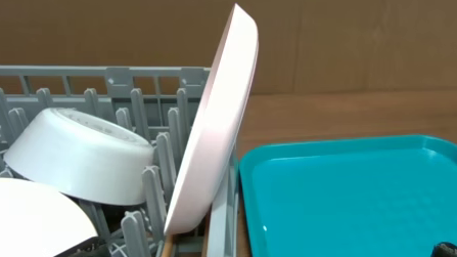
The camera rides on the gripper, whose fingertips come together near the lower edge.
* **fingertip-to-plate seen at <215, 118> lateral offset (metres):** left 0.03
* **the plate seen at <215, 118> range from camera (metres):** 0.19
